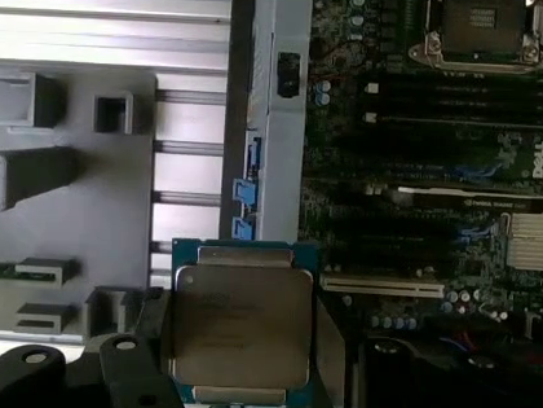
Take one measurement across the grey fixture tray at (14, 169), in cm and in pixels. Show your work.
True span ~ 20.5 cm
Opposite edges: (0, 327), (9, 66)
Span in pixels = sqrt((9 - 0)**2 + (327 - 66)**2) = 261 px
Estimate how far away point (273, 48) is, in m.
0.22
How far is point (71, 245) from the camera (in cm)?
39.8
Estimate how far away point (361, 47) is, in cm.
37.0
